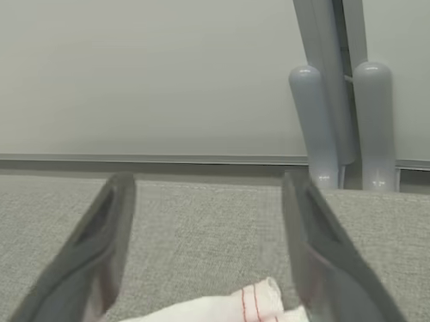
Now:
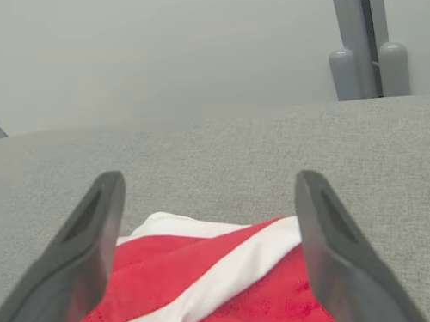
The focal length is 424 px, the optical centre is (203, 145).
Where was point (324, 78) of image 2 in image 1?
[283, 100]
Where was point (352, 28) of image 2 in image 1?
[319, 41]
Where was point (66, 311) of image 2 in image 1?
on the gripper
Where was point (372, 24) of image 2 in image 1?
[346, 37]
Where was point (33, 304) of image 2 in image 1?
on the gripper
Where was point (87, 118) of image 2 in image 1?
[6, 125]
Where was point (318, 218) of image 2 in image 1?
on the gripper
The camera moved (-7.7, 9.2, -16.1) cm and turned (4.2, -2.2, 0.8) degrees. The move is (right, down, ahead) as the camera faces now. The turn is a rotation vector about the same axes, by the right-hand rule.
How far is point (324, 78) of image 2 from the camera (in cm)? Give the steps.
Same point in image 1: (283, 100)
Lens distortion: small
Without the rotation = (283, 100) rotated by (-4.2, 2.2, -0.8) degrees = (299, 130)
Parallax in y = 130 − 78 = 52 px
Pixels from centre = 130 − 145 = -15 px
Depth = (focal length × move down − pixels from centre × move ahead) ÷ parallax = (424 × 9.2 − (-15) × (-16.1)) ÷ 52 = (3900.8 − 241.5) ÷ 52 = 3659.3 ÷ 52 = 70.4 cm
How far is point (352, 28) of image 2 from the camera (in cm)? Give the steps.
Same point in image 1: (319, 41)
Lens distortion: small
Without the rotation = (319, 41) rotated by (-4.2, 2.2, -0.8) degrees = (334, 71)
Parallax in y = 71 − 28 = 43 px
Pixels from centre = 71 − 145 = -74 px
Depth = (focal length × move down − pixels from centre × move ahead) ÷ parallax = (424 × 9.2 − (-74) × (-16.1)) ÷ 43 = (3900.8 − 1191.4) ÷ 43 = 2709.4 ÷ 43 = 63.0 cm
